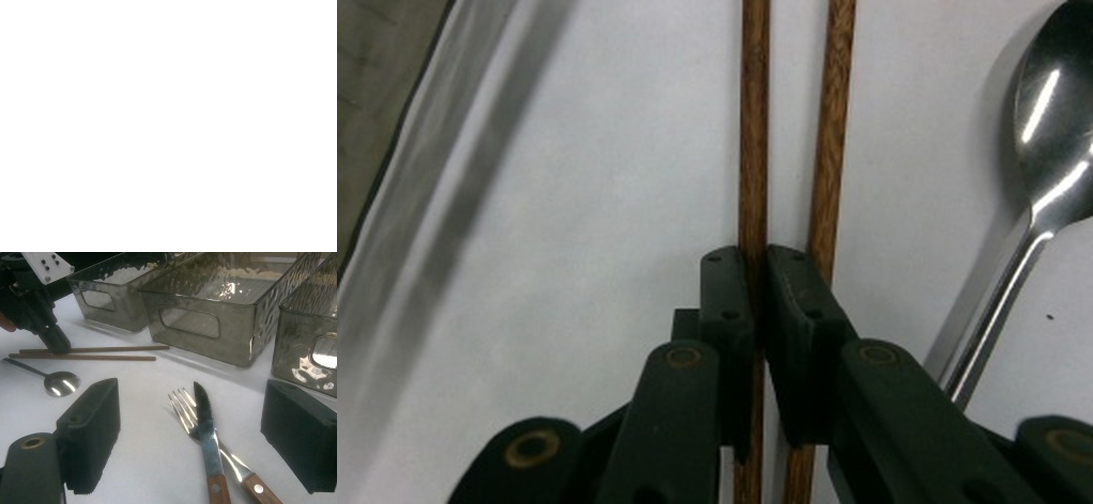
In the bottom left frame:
Tell me if the spot at (221, 362) is farther away than the knife at (206, 426). True or false? -> True
Say the depth of the spot at (211, 298). A rough figure will do. Write numbers in words. -> Sixteen inches
What is the distance between the camera and the spot at (154, 456)? A rough figure will do. Write numbers in words. -> Eight inches
Could you estimate how far the spot at (131, 432) is from the camera? A rough figure will do. Write numbers in words. -> Nine inches
